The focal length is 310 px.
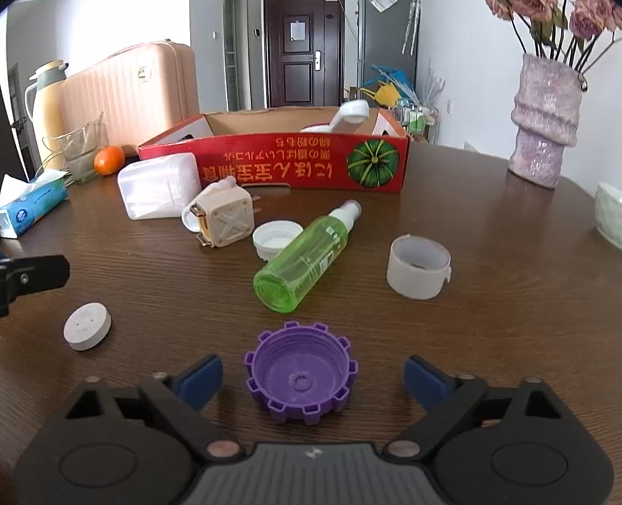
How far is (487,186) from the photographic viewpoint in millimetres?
395

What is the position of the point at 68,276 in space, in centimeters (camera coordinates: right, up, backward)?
(-13.9, -0.9, -13.6)

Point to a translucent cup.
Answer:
(417, 266)

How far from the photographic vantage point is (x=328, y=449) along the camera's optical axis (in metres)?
0.052

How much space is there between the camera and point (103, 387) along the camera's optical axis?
0.224 ft

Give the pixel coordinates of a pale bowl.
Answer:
(620, 221)

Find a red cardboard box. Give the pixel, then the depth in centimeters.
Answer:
(297, 169), 34.0 centimeters

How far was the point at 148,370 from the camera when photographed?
0.507 feet

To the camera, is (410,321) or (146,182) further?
(146,182)

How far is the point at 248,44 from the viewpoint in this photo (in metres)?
3.302

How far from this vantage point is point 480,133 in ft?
3.790

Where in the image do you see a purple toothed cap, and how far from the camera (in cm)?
[301,376], 14.2 cm

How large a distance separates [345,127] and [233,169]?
0.138 meters

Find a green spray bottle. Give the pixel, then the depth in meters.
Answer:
(303, 258), 0.197 meters

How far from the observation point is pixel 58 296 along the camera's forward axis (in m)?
0.208

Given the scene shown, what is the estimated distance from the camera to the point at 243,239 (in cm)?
26.8

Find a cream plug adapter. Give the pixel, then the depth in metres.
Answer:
[225,221], 0.249 metres

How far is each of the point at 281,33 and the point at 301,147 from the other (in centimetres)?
464.6

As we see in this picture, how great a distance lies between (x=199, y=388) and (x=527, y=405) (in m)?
0.111

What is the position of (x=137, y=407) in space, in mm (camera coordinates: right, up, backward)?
(-51, -43, -70)

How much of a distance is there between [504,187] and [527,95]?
0.632 ft

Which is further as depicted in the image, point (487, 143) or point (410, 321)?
point (487, 143)
